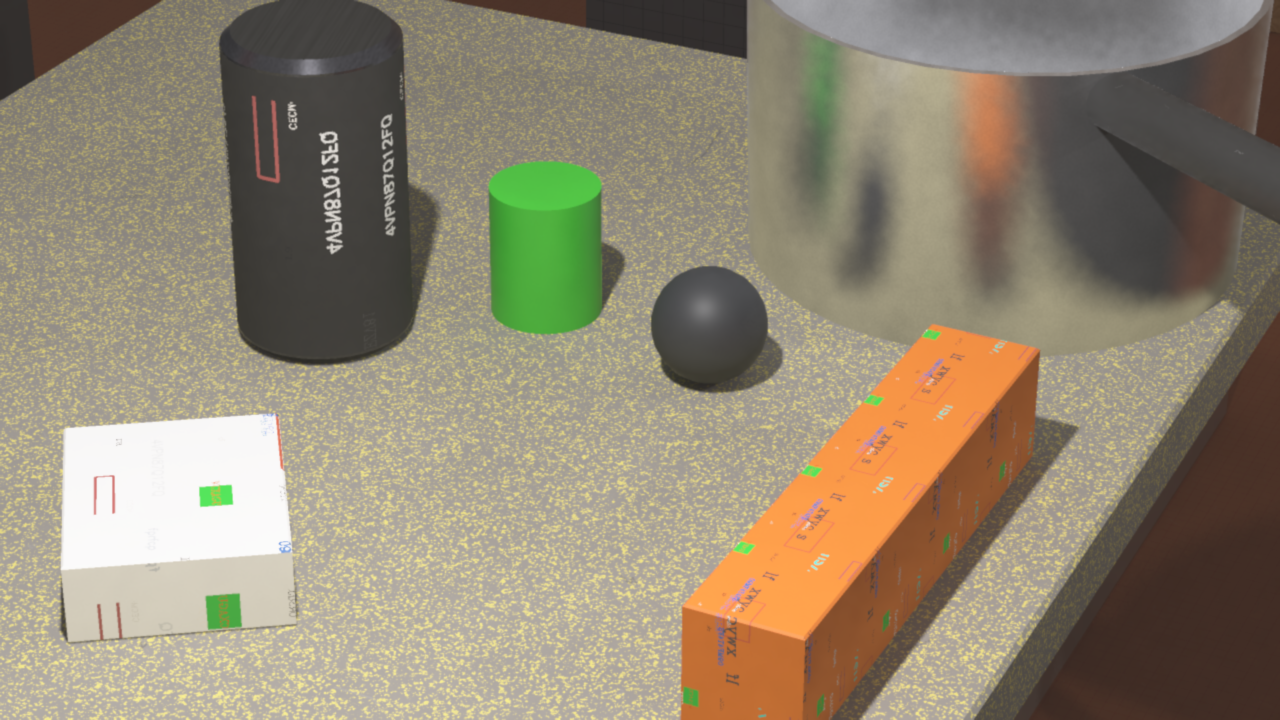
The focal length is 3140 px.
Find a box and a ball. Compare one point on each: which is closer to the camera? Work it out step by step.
Box: at (175, 528), depth ≈ 100.5 cm
Ball: at (709, 324), depth ≈ 112.2 cm
Depths: 100.5 < 112.2
Answer: box
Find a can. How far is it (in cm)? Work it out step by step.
Position in the image: (318, 178)
Edge pixels: (228, 184), (407, 177)
Apparent size = sqrt((407 - 228)^2 + (184 - 177)^2) = 179 px
Real size ≈ 6.5 cm
Depth = focal length * real size / apparent size = 3140 * 6.5 / 179 = 114.0 cm
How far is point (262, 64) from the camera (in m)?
1.104
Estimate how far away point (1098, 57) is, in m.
1.301
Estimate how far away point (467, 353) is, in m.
1.168
